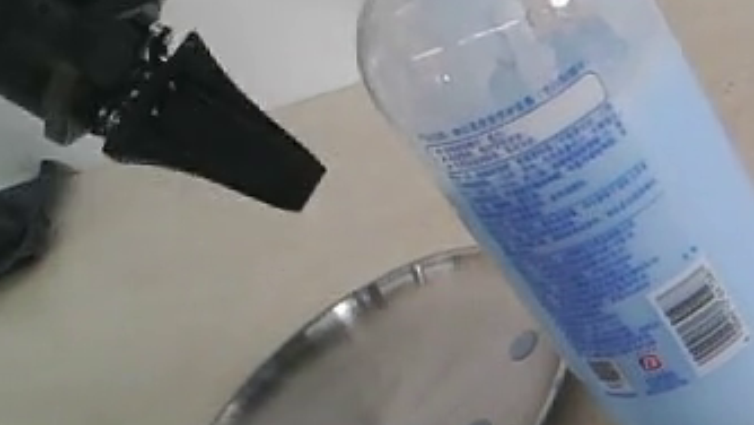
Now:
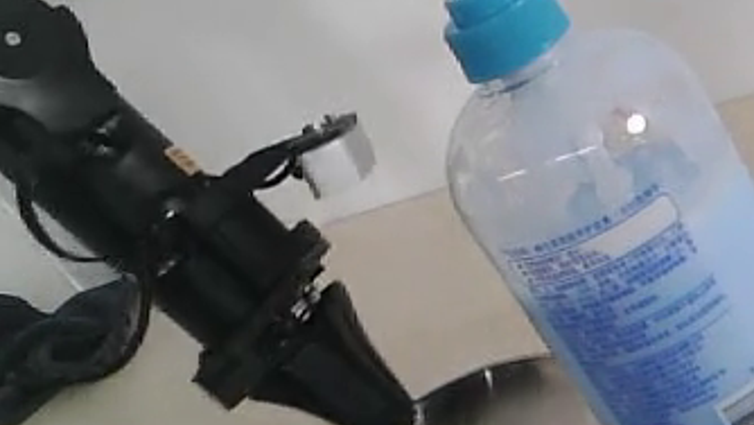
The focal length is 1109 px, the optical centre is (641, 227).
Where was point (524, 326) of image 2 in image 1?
[450, 218]
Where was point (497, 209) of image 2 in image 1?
[412, 90]
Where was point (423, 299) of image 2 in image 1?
[352, 193]
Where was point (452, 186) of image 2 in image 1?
[363, 66]
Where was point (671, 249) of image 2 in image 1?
[599, 131]
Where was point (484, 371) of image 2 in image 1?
[412, 267]
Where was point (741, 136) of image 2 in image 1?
[679, 20]
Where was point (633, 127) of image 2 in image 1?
[556, 1]
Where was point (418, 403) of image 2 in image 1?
[345, 301]
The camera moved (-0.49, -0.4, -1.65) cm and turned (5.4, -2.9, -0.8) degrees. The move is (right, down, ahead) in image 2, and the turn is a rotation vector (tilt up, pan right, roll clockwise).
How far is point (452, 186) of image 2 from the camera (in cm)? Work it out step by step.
Same point in image 1: (363, 66)
Lens distortion: small
Without the rotation = (363, 66) rotated by (-5.4, 2.9, 0.8) degrees = (426, 169)
Shift in x = 426 - 452 = -26 px
Pixels from centre = 426 - 641 = -215 px
Depth = (focal length * move right - pixels from centre * move ahead) / shift = (1109 * (-0.49) - (-215) * (-1.65)) / (-26) = (-543.41 - 354.75) / (-26) = -898.16 / (-26) = 34.5 cm
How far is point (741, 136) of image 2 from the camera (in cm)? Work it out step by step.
Same point in image 1: (679, 20)
Lens distortion: small
Without the rotation = (679, 20) rotated by (-5.4, 2.9, 0.8) degrees = (737, 127)
Shift in y = 127 - 136 = -9 px, too small to triangulate
Estimated depth ≈ 69.9 cm
